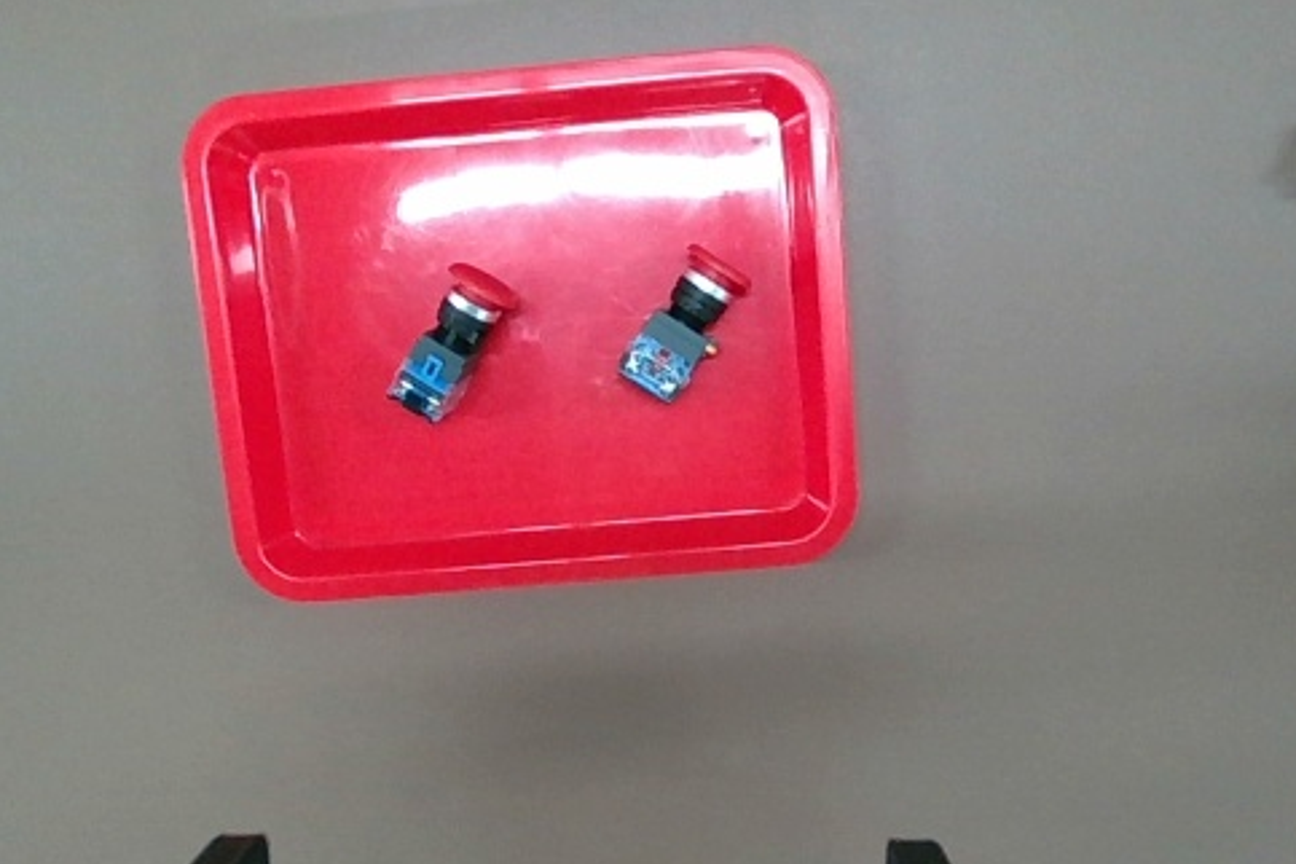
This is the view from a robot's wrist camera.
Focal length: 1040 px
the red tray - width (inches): 13.0
